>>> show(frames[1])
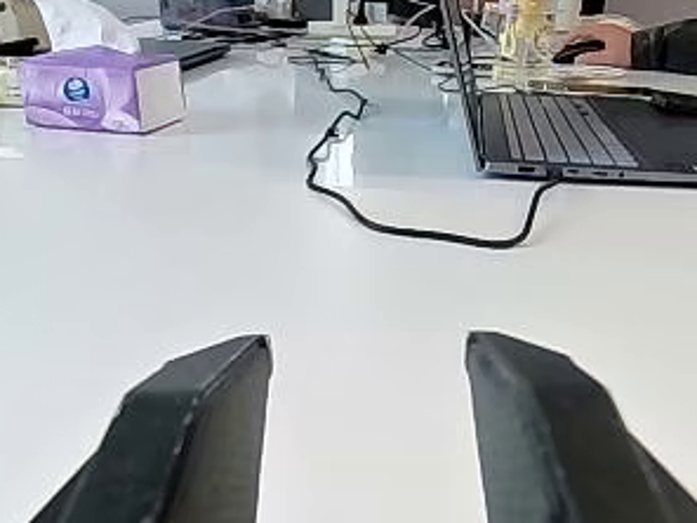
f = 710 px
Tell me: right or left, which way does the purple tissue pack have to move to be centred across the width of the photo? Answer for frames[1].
Right
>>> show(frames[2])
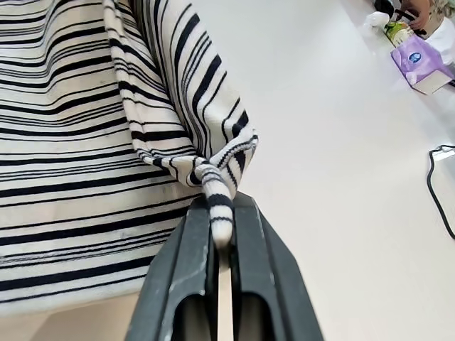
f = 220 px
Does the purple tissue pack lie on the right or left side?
Right
